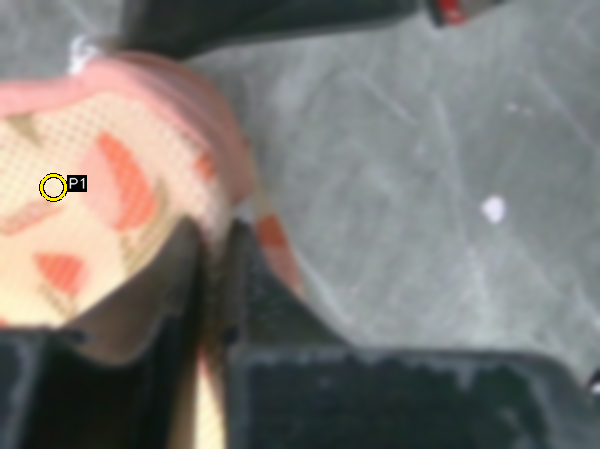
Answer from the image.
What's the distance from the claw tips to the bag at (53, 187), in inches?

2.0 inches

